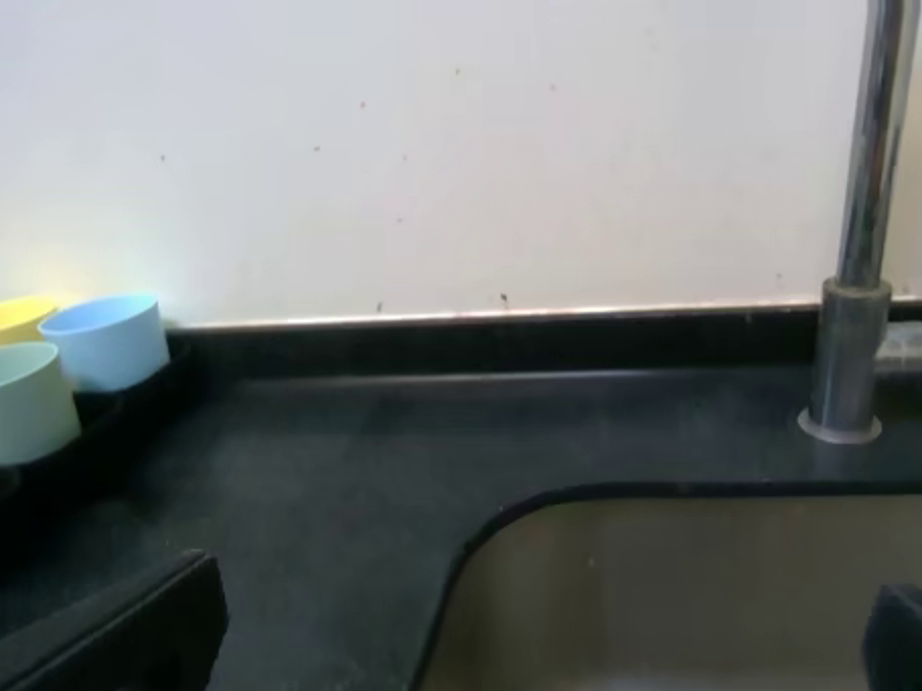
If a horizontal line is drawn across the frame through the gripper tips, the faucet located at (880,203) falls above it.
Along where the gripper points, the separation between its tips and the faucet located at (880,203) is 31.2 centimeters.
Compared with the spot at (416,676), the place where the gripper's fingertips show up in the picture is higher.
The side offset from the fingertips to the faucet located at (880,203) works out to 17.0 centimeters right.
